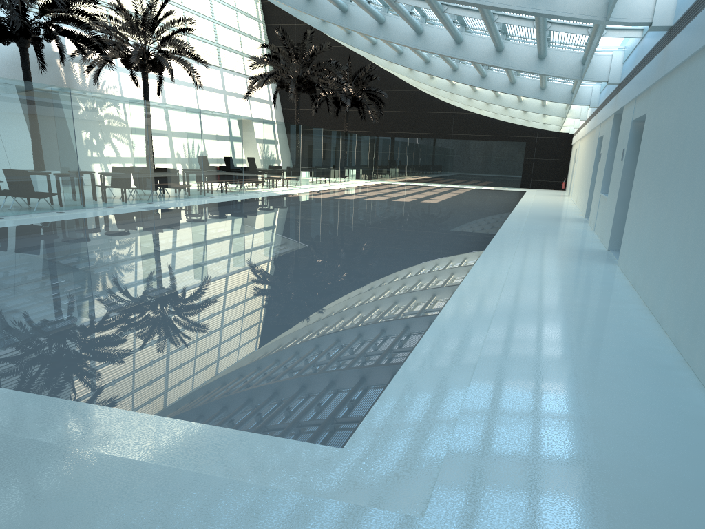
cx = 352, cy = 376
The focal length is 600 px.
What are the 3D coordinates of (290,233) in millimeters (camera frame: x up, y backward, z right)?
(2895, -12151, -1261)

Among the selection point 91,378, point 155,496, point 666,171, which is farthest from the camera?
point 666,171

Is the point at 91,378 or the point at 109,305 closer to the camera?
the point at 91,378

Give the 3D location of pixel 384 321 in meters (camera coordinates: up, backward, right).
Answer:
(0.54, -5.94, 0.32)

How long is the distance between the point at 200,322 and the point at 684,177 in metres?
4.97

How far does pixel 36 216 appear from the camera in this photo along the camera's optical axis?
41.6ft

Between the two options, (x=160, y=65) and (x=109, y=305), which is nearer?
(x=109, y=305)

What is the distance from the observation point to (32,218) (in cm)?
1244

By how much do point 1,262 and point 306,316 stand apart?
4.77 metres

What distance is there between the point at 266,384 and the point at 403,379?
1.00 m

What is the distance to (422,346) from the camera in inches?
205

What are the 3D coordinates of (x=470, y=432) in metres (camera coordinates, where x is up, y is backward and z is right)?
(-0.33, -3.48, 0.69)

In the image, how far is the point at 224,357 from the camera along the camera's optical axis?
471 centimetres

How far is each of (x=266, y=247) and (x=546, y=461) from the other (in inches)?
310

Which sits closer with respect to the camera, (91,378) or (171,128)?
(91,378)

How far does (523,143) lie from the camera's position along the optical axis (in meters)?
35.4

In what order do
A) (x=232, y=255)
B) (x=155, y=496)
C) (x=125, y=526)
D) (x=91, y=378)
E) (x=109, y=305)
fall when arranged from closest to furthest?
1. (x=125, y=526)
2. (x=155, y=496)
3. (x=91, y=378)
4. (x=109, y=305)
5. (x=232, y=255)

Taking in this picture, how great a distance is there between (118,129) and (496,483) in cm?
1558

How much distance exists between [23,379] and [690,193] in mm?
5900

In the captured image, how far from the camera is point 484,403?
12.8ft

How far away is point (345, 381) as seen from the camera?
14.1 feet

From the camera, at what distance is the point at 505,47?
13625mm

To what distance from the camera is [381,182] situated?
37.8m
